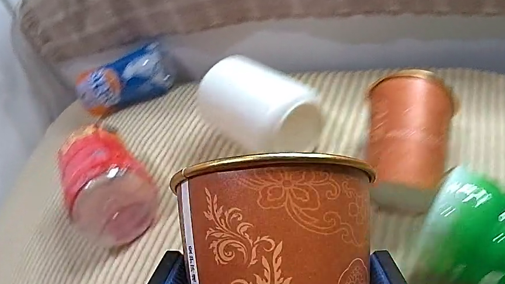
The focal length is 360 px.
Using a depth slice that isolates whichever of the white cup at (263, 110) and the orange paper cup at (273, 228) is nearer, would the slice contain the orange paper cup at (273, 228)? yes
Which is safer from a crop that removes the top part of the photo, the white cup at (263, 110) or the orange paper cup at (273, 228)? the orange paper cup
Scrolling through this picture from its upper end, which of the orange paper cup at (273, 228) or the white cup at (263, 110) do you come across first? the white cup
